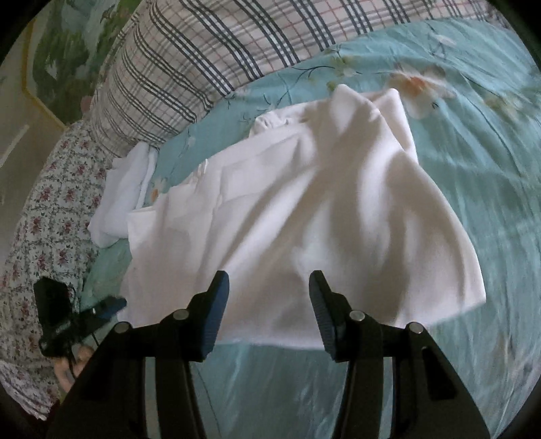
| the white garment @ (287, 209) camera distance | 0.186 m |
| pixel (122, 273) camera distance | 0.427 m |
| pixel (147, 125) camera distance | 0.498 m |
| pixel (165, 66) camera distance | 0.334 m |
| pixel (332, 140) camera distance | 0.197 m |
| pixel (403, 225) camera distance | 0.108 m |
